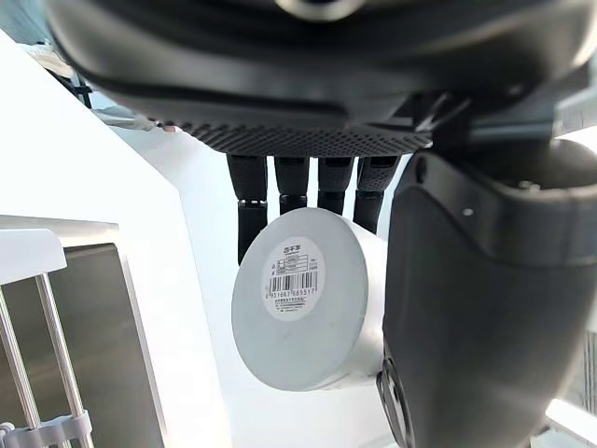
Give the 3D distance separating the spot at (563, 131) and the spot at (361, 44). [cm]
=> Close to 25.7 cm.
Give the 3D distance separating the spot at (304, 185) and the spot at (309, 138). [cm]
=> Close to 6.1 cm.
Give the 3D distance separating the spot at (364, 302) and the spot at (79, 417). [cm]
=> Close to 27.2 cm.
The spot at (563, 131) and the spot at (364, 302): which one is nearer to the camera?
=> That's the spot at (364, 302).
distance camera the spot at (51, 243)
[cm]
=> The depth is 20.2 cm.
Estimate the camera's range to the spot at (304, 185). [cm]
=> It's 13.5 cm away.
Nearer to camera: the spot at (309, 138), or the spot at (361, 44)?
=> The spot at (361, 44) is the nearer one.
